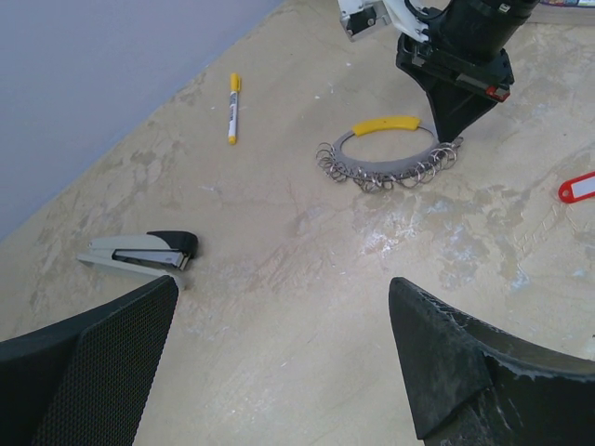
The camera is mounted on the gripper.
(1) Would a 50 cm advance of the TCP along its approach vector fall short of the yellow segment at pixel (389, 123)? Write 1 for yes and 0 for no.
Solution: 0
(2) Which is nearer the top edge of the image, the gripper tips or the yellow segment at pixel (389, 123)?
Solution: the yellow segment at pixel (389, 123)
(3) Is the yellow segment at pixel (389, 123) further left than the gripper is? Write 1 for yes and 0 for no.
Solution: 0
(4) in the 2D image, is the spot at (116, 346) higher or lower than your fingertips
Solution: lower
